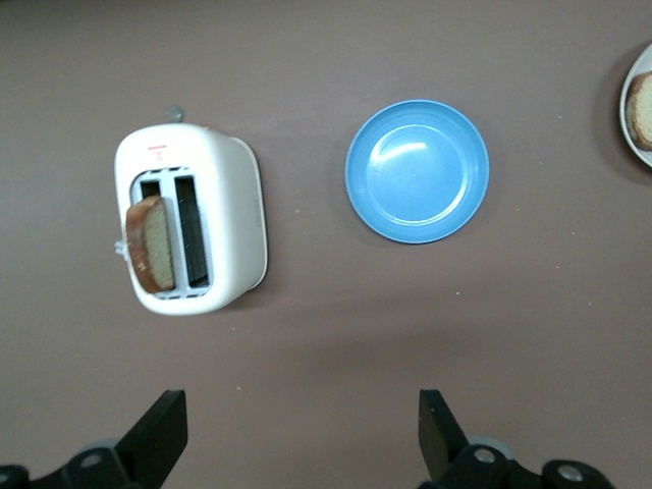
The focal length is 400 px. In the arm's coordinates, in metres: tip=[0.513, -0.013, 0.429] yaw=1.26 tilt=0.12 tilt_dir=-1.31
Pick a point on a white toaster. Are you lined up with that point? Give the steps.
White toaster: pixel (232, 219)
Where the gripper would land: (353, 245)
Offset right in the picture ~ -0.133 m
Offset up in the picture ~ 0.052 m
Picture right, in the arm's axes = (cos(yaw), sin(yaw)) = (cos(1.26), sin(1.26)) = (0.306, 0.952)
Picture up, in the arm's axes = (-sin(yaw), cos(yaw)) = (-0.952, 0.306)
Move = offset right * picture right + offset up * picture up = -0.133 * (0.306, 0.952) + 0.052 * (-0.952, 0.306) = (-0.090, -0.111) m
Target = tip + move = (0.513, -0.013) + (-0.090, -0.111) = (0.423, -0.124) m
Distance to move = sqrt((-0.090)**2 + (-0.111)**2) = 0.143 m
Lined up (within 0.02 m)? 0.143 >= 0.02, so no
